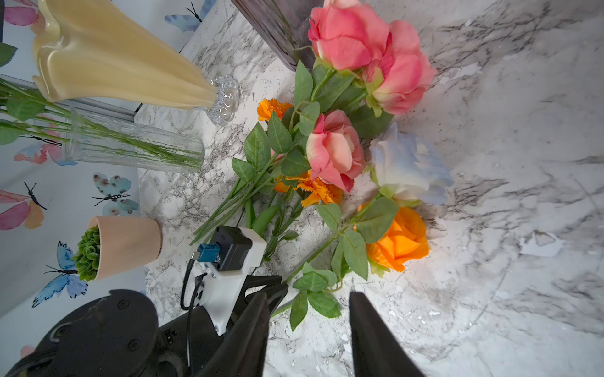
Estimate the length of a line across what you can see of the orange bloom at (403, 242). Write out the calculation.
True size ≈ 5.3 cm
Opposite edges: (382, 265), (423, 221)
Size in the image = √((423 - 382)² + (265 - 221)²) = 60 px
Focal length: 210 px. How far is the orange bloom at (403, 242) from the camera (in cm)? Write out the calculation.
Depth = focal length · true size / size in the image = 210 · 5.3 / 60 = 18.6 cm
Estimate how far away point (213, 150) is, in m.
0.436
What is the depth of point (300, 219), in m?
0.305
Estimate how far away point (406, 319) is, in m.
0.222
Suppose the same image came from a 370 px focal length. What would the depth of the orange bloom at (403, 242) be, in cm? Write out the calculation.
Depth = focal length · true size / size in the image = 370 · 5.3 / 60 = 32.7 cm
